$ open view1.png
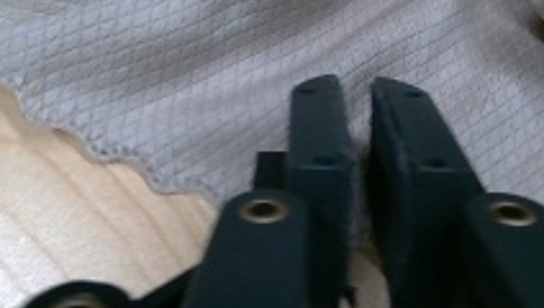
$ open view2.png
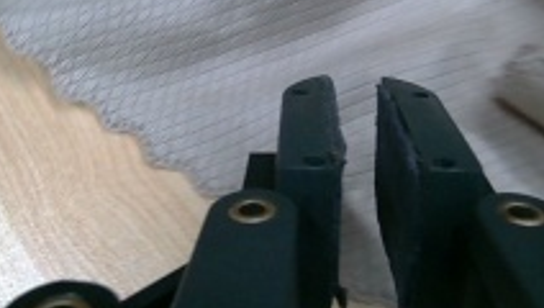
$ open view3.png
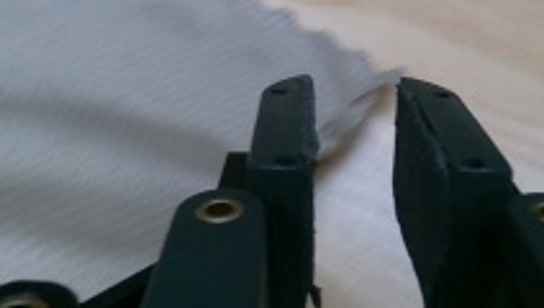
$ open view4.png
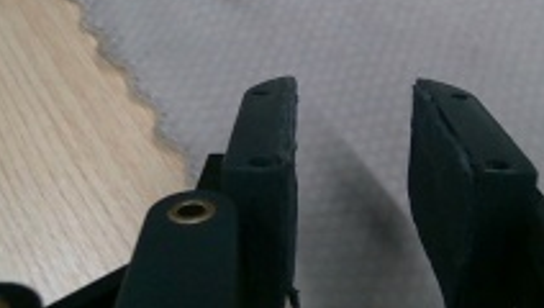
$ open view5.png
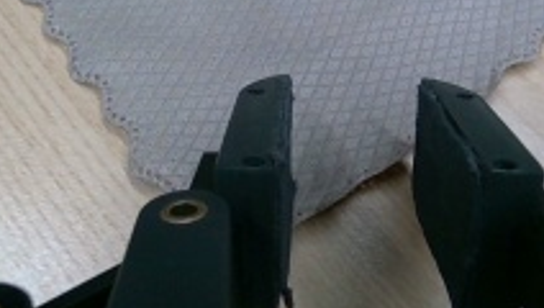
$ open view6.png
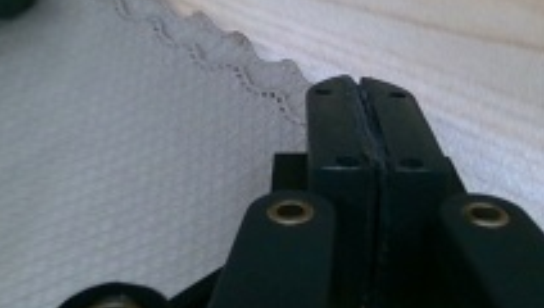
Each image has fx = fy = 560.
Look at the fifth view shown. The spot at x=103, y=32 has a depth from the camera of 13.0 cm.
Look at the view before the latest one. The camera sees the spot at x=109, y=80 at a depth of 12.5 cm.
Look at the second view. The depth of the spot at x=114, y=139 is 13.1 cm.
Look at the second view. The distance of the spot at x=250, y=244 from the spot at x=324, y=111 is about 2.9 cm.
